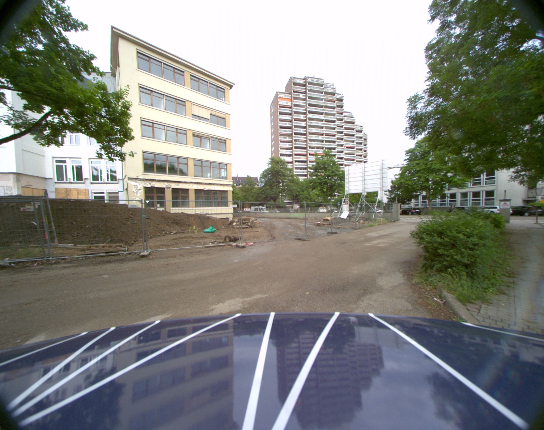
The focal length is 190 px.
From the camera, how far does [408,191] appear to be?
3714 centimetres

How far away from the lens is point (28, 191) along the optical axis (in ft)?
72.2

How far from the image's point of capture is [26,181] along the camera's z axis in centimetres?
2192

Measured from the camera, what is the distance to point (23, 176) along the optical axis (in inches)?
850

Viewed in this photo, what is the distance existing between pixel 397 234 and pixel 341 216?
38.0 feet

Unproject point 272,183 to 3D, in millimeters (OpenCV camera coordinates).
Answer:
(-175, -7285, 41578)

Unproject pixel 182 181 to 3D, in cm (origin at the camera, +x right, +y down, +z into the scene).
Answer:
(-1197, -467, 2525)

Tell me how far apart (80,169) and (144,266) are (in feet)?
120

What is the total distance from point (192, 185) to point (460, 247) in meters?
27.4

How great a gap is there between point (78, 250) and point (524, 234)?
1905 cm

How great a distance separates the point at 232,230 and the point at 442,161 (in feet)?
43.6

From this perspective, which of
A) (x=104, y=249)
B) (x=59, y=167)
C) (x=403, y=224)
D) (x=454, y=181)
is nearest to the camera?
(x=104, y=249)

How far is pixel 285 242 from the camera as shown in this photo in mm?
9329

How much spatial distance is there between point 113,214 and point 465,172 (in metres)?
17.9

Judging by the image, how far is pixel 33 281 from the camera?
482cm

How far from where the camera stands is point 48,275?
5.22m

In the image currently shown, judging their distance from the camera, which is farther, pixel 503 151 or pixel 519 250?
pixel 503 151

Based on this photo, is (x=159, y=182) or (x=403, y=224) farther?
(x=159, y=182)

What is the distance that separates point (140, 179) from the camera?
22326 millimetres

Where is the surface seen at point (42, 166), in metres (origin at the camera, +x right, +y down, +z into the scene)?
(-28.39, -6.19, 23.48)

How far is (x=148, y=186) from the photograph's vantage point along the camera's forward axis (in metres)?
22.8

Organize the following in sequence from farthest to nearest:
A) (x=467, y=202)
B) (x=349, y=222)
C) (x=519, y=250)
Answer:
(x=467, y=202) > (x=349, y=222) > (x=519, y=250)

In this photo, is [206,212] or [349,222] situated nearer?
[349,222]
